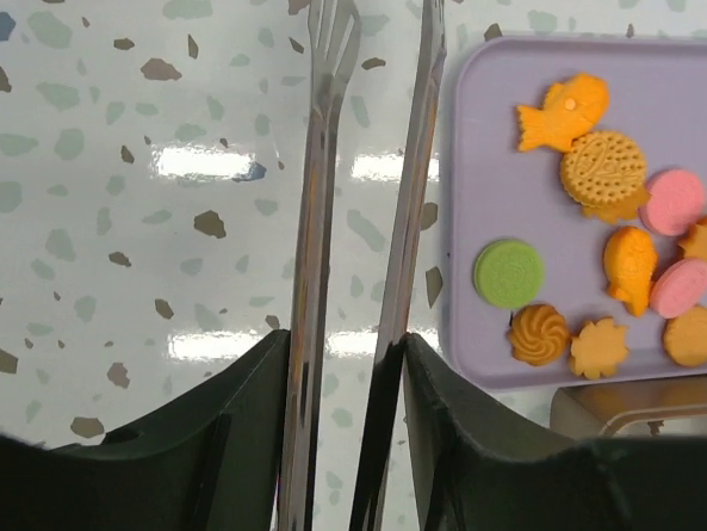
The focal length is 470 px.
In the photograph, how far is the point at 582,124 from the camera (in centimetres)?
27.2

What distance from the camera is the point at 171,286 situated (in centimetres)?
28.1

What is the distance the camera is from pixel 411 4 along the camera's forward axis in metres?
0.266

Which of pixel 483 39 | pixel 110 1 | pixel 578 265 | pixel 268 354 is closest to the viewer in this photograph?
pixel 268 354

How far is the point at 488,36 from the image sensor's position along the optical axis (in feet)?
0.897

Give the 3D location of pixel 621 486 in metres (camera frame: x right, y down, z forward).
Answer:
(0.018, 0.015, 0.031)

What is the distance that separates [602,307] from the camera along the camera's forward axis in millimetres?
311

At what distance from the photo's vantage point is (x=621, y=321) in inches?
12.37

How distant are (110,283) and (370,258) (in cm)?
15.5

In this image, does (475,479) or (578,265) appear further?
(578,265)

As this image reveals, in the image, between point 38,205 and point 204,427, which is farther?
point 38,205

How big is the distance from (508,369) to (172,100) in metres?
0.268

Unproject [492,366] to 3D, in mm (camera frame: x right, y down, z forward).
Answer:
(94, 68, 310)

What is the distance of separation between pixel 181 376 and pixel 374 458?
20.0 centimetres

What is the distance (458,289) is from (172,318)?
0.585 ft

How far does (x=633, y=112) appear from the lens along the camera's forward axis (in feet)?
0.948

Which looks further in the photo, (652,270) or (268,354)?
(652,270)

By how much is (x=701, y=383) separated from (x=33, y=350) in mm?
430

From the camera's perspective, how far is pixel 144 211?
0.891 ft

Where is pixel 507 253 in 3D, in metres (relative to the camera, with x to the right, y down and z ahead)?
(0.097, -0.008, 0.290)

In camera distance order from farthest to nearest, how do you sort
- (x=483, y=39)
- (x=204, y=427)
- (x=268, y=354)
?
(x=483, y=39), (x=268, y=354), (x=204, y=427)

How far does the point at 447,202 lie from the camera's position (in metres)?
0.290

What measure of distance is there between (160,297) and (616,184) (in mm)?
282
